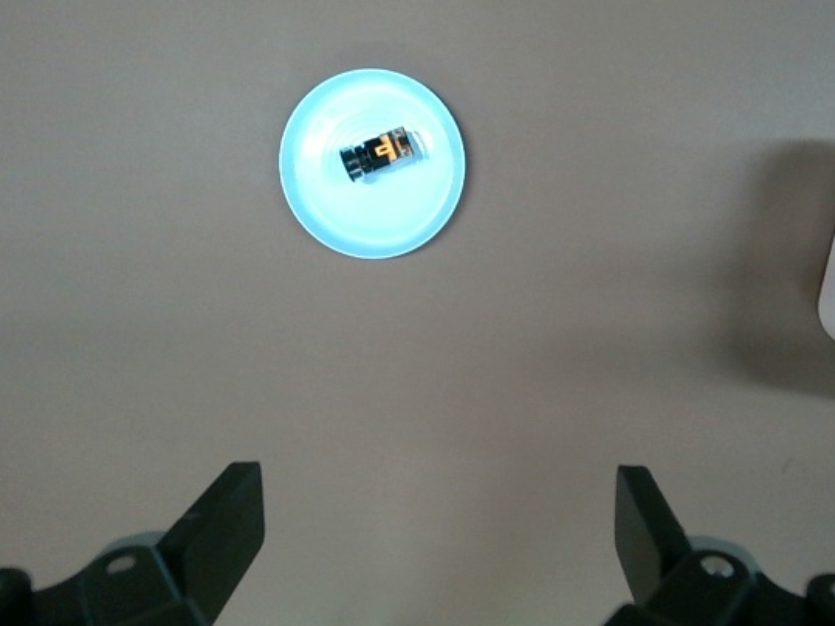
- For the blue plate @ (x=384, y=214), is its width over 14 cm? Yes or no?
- Yes.
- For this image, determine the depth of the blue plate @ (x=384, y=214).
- I'd estimate 24 in.
